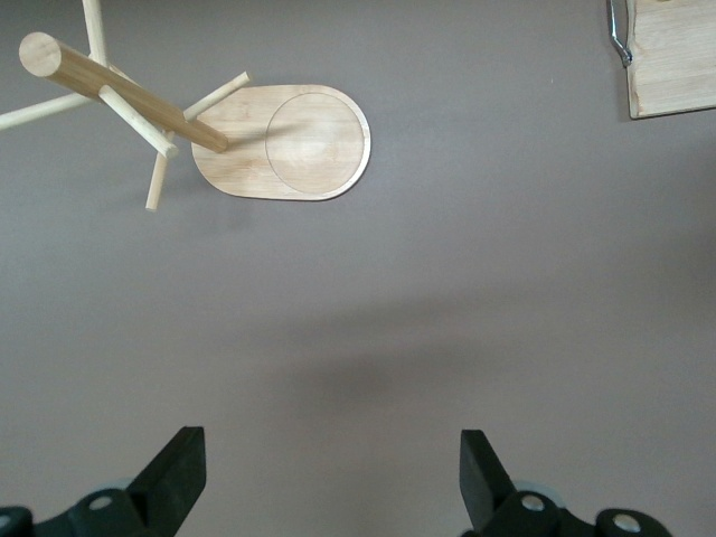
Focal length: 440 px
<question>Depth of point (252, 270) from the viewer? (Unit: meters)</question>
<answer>0.554 meters</answer>
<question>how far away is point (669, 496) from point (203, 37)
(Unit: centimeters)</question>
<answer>84.0 centimeters</answer>
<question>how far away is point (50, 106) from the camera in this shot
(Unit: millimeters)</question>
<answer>297 millimeters</answer>
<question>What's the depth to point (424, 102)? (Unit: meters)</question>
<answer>0.522 meters</answer>
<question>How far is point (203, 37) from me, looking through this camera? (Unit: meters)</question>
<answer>0.522 meters</answer>
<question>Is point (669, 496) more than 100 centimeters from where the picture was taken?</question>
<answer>no</answer>
